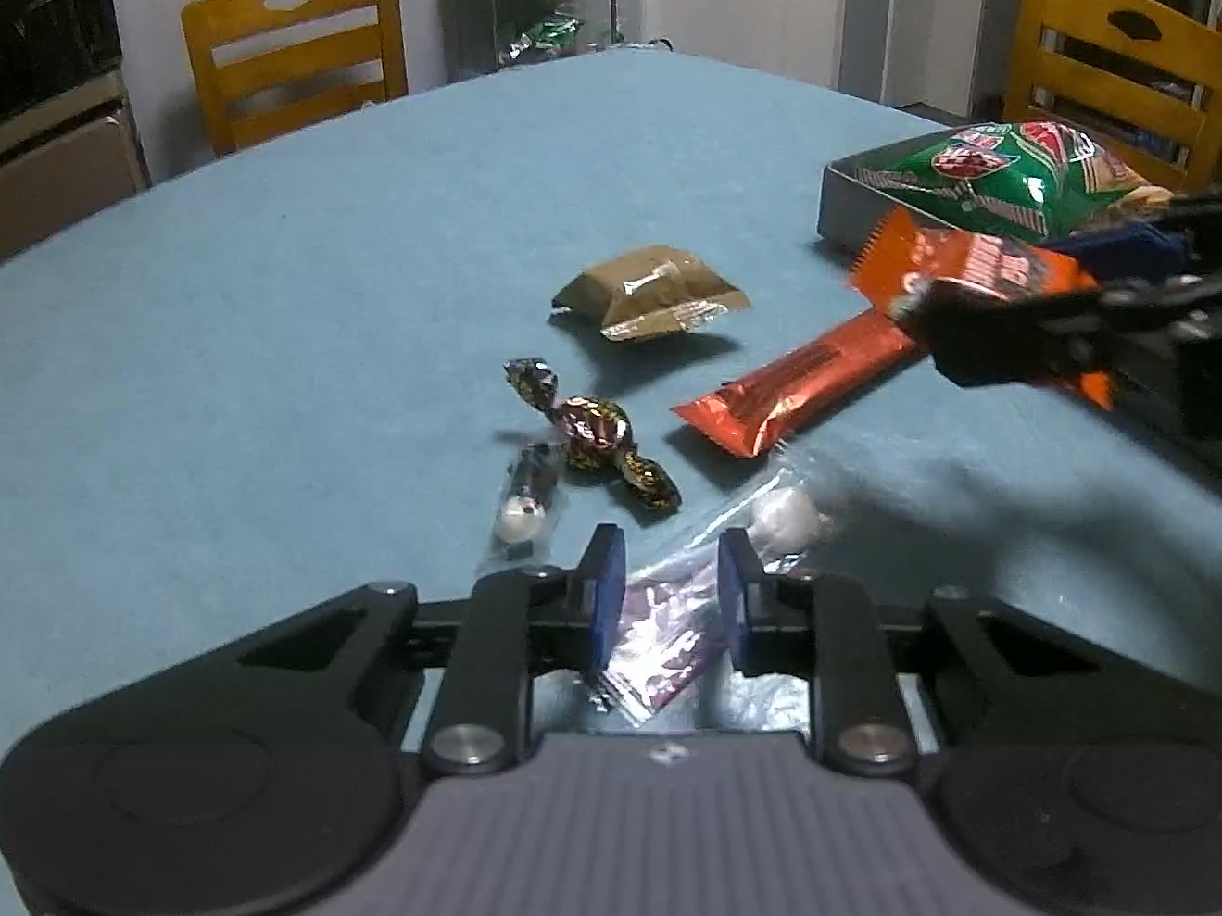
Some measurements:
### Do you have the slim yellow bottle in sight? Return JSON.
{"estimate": false}

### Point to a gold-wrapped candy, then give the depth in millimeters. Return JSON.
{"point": [603, 440], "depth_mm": 214}

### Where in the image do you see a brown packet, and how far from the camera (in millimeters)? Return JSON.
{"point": [648, 292], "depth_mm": 253}

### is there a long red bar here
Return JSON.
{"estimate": true}

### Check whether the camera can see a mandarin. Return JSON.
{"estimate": false}

